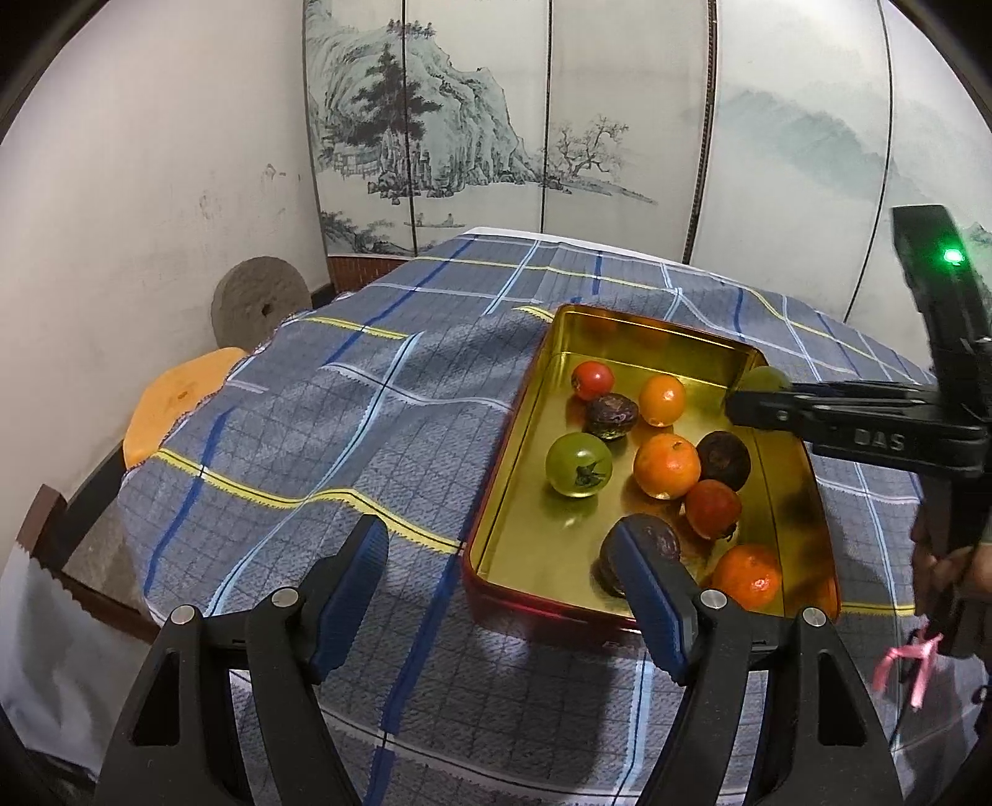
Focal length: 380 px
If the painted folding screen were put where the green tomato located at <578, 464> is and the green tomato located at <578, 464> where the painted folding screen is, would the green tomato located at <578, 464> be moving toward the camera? no
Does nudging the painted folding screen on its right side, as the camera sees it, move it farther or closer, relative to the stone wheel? closer
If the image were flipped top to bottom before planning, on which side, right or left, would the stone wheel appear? left
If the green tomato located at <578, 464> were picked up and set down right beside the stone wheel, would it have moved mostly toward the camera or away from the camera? away from the camera
